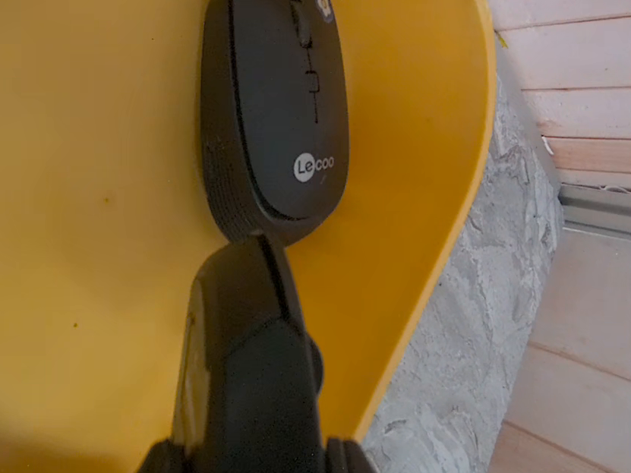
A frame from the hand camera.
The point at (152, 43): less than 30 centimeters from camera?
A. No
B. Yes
B
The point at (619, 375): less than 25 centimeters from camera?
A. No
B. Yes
A
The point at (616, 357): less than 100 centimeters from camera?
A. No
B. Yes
B
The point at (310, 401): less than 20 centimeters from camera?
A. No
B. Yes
B
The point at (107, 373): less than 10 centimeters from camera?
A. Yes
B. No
B
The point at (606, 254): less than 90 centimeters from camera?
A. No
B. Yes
B
